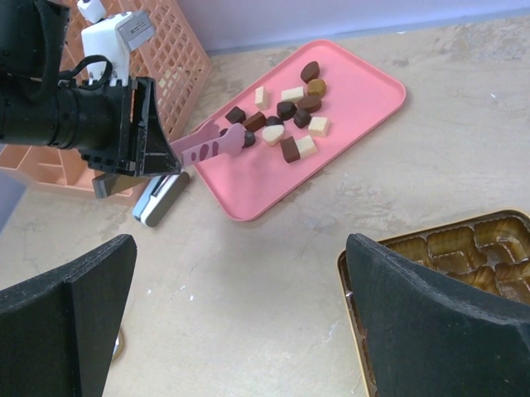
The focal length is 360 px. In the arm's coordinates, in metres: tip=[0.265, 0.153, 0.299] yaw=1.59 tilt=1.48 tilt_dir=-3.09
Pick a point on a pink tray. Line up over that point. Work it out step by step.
Pink tray: pixel (250, 178)
Going straight down, the gripper lands at: (348, 358)
Gap right in the picture ≈ -0.100 m
Gap up in the picture ≈ 0.254 m
Picture right, in the arm's axes = (cos(yaw), sin(yaw)) = (cos(1.59), sin(1.59)) = (-0.019, 1.000)
Picture up, in the arm's axes = (-sin(yaw), cos(yaw)) = (-1.000, -0.019)
Move = gap right * picture right + gap up * picture up = -0.100 * (-0.019, 1.000) + 0.254 * (-1.000, -0.019) = (-0.252, -0.105) m
New position = tip + move = (0.265, 0.153) + (-0.252, -0.105) = (0.013, 0.048) m
Length of the move = sqrt((-0.252)^2 + (-0.105)^2) = 0.273 m
Already lined up (within 0.02 m)? 0.273 >= 0.02, so no
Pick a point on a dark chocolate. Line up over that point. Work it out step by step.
Dark chocolate: pixel (286, 107)
Going straight down, the gripper lands at: (348, 358)
Gap right in the picture ≈ -0.031 m
Gap up in the picture ≈ 0.356 m
Picture right, in the arm's axes = (cos(yaw), sin(yaw)) = (cos(1.59), sin(1.59)) = (-0.019, 1.000)
Picture up, in the arm's axes = (-sin(yaw), cos(yaw)) = (-1.000, -0.019)
Move = gap right * picture right + gap up * picture up = -0.031 * (-0.019, 1.000) + 0.356 * (-1.000, -0.019) = (-0.355, -0.038) m
New position = tip + move = (0.265, 0.153) + (-0.355, -0.038) = (-0.090, 0.115) m
Length of the move = sqrt((-0.355)^2 + (-0.038)^2) = 0.357 m
Already lined up (within 0.02 m)? 0.357 >= 0.02, so no
